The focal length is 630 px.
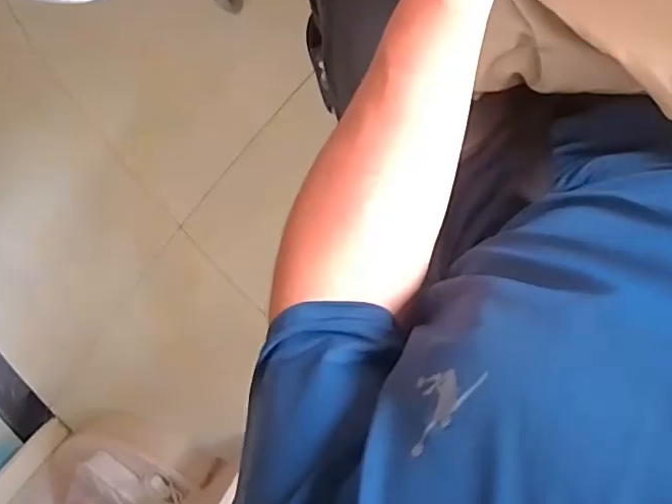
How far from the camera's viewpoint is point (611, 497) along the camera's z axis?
17.2 cm

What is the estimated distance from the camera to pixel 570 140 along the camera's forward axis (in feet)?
1.322

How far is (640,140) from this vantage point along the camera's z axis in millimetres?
390

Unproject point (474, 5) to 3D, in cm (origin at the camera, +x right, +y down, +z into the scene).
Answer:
(7.2, -13.6, 31.9)

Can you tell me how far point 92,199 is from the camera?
1.160 metres

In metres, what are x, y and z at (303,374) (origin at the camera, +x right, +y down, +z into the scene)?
(-0.018, 0.061, 0.311)

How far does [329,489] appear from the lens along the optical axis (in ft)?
0.790

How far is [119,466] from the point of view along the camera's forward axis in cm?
121.8

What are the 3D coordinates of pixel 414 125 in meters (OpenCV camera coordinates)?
(0.042, -0.068, 0.333)

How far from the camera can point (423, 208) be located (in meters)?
0.366

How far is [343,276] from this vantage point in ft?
1.146

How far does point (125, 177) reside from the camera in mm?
1115
